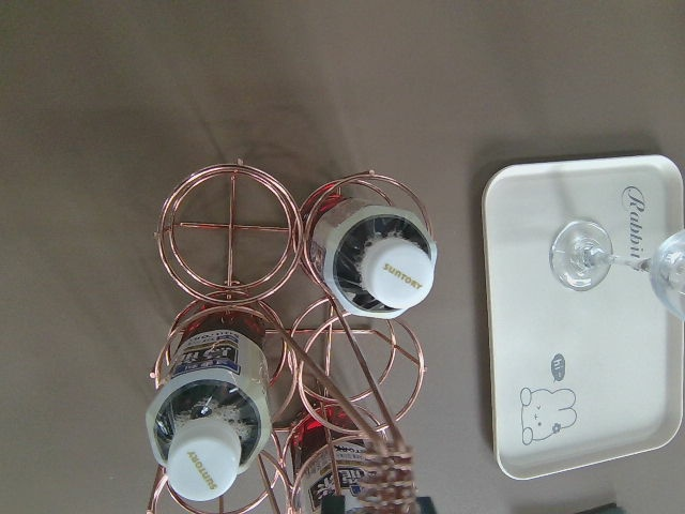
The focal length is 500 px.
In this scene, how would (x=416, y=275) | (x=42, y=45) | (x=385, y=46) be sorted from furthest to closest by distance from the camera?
1. (x=385, y=46)
2. (x=42, y=45)
3. (x=416, y=275)

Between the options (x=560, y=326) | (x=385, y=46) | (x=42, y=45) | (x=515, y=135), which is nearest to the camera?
(x=42, y=45)

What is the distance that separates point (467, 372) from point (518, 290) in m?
0.09

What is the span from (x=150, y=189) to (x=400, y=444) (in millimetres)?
281

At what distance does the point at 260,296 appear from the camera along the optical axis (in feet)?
1.34

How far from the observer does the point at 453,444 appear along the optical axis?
1.583ft

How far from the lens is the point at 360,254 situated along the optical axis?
238mm

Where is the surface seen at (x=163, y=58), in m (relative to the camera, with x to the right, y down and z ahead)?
(-0.141, -0.158, 0.390)

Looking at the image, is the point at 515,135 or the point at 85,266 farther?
the point at 515,135

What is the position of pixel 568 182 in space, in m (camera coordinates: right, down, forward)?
(0.218, -0.075, 0.482)

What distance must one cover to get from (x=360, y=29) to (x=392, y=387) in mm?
318

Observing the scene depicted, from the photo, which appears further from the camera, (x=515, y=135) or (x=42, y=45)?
(x=515, y=135)

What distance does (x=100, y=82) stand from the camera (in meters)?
0.38

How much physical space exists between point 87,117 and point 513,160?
0.37m

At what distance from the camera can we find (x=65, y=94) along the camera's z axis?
37.7 cm

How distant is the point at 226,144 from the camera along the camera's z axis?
40.8 cm

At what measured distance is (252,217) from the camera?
418mm

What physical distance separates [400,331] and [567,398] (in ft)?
0.65

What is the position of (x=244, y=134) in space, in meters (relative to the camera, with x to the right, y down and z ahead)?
(-0.081, -0.103, 0.410)

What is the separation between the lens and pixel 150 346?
16.09 inches

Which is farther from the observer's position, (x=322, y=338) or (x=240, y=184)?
(x=322, y=338)

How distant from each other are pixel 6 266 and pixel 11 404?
0.11 m

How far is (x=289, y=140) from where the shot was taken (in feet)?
1.38
